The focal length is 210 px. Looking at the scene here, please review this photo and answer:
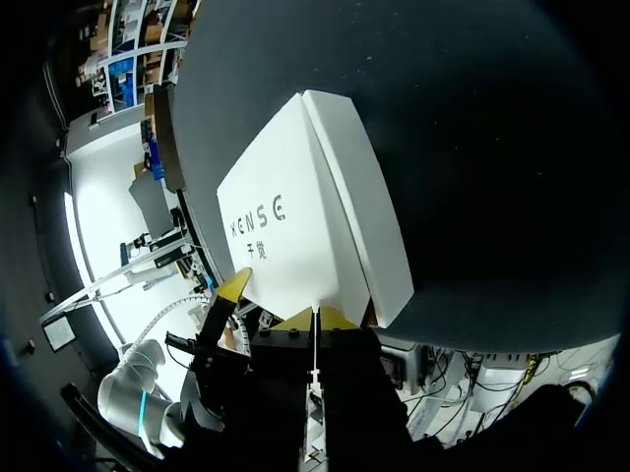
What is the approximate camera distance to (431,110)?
0.080 meters

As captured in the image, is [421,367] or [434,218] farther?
[421,367]

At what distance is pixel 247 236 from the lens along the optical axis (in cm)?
16.9

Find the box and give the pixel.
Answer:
(295, 216)

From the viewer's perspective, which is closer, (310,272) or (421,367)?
(310,272)

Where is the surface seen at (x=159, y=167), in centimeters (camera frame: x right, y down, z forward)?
(-164.0, -71.8, 161.5)

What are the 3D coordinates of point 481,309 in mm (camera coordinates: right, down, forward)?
(103, 45, 93)

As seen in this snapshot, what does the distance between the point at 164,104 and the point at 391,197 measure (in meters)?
2.396

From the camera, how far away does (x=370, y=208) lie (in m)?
0.103

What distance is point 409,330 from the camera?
0.144 m

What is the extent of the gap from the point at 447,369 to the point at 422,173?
3.396 ft

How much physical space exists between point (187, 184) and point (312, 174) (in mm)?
699

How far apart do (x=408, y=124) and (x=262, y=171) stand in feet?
0.298

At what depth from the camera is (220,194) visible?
0.212 m

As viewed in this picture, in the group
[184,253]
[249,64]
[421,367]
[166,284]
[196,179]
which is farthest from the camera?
[166,284]

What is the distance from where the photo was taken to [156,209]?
7.382ft

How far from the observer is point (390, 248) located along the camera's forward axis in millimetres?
112

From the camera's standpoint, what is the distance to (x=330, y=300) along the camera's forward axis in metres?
0.103
